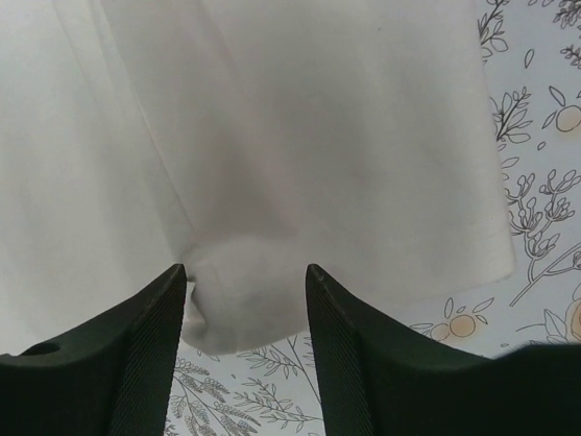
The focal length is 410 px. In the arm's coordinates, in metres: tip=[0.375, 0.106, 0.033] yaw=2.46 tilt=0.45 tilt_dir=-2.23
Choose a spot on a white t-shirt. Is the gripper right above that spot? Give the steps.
White t-shirt: at (243, 121)
Going straight down, the gripper lands at: (244, 245)
Offset right in the image ≈ 0.000 m
Offset up in the image ≈ 0.049 m
Image right, in the arm's axes = (cos(yaw), sin(yaw)) = (cos(2.46), sin(2.46)) = (-0.777, 0.630)
Image up, in the arm's axes = (-sin(yaw), cos(yaw)) = (-0.630, -0.777)
Move = offset right × image right + offset up × image up = 0.000 × (-0.777, 0.630) + 0.049 × (-0.630, -0.777) = (-0.031, -0.038) m
Goal = tip + move = (0.375, 0.106) + (-0.031, -0.038) = (0.344, 0.068) m
Distance to move = √((-0.031)² + (-0.038)²) = 0.049 m
Lined up (within 0.02 m)? 0.049 ≥ 0.02, so no
